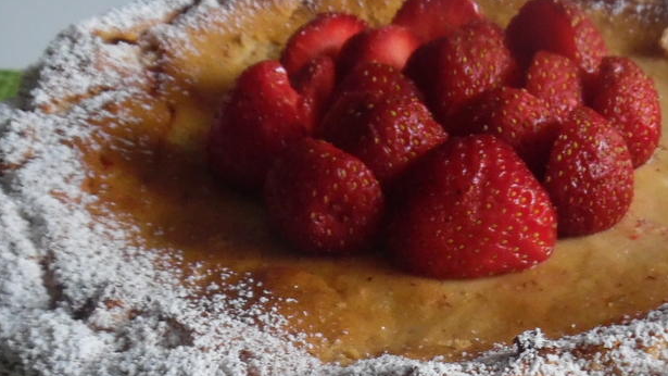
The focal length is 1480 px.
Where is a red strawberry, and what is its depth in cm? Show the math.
Position in the image: (473, 213)
Opposite edges: (388, 224), (551, 203)
Span in the image = sqrt((551 - 388)^2 + (224 - 203)^2) = 164 px
Physical span: about 3.7 cm
Distance = focal length * physical span / span in the image = 1480 * 3.7 / 164 = 33.4 cm
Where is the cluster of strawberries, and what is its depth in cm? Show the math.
Position in the image: (441, 133)
Opposite edges: (206, 146), (656, 126)
Span in the image = sqrt((656 - 206)^2 + (146 - 126)^2) = 450 px
Physical span: about 10.7 cm
Distance = focal length * physical span / span in the image = 1480 * 10.7 / 450 = 35.2 cm
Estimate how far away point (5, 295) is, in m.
0.323
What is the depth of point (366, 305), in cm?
33.5
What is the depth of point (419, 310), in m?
0.334
